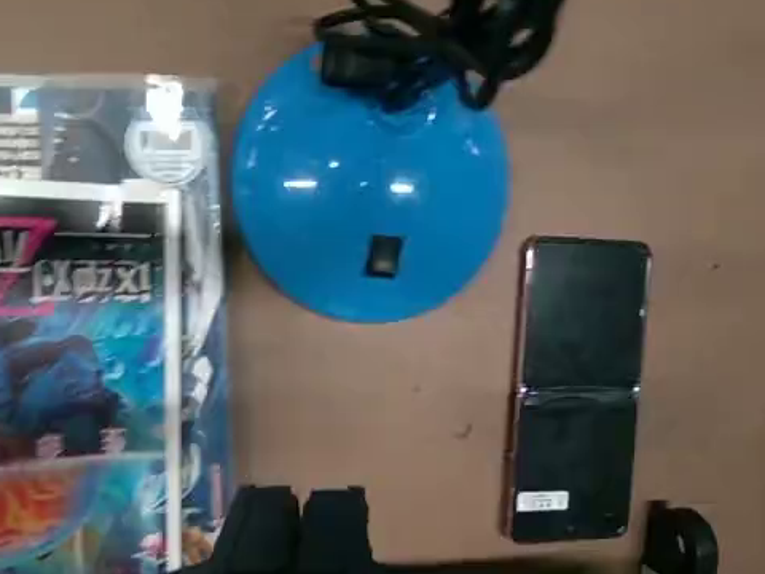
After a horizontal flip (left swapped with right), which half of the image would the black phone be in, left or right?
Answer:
Left.
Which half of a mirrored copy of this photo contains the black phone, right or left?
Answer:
Left.
